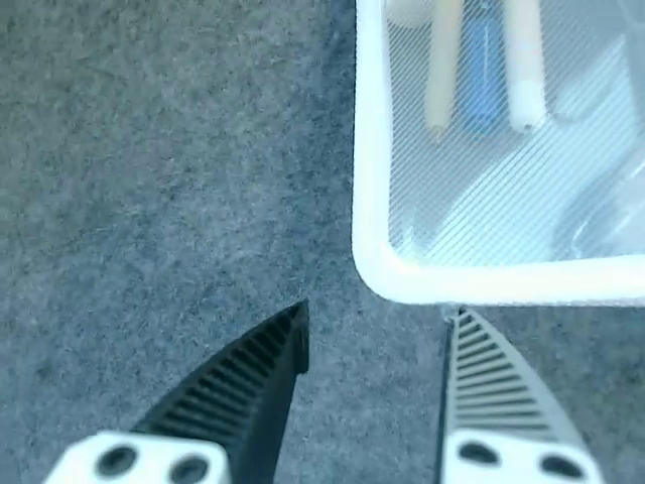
**Tell me: the spot at <600, 360> or the spot at <581, 467>, which is nearer the camera?**
the spot at <581, 467>

**For the log: distance between the spot at <581, 467> and the spot at <192, 318>?**
roughly 0.191m

**How far does the spot at <574, 385> sit from the spot at <252, 259>?**
roughly 0.148m

